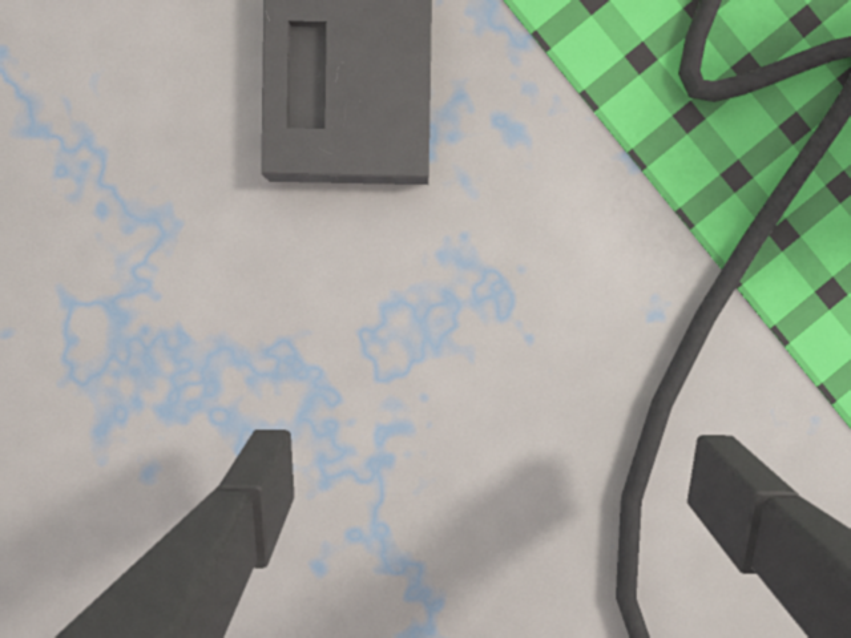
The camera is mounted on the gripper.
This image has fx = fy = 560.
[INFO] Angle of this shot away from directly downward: 1 degree
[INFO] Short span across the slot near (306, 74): 0.4 in
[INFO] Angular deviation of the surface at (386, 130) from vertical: 90 degrees
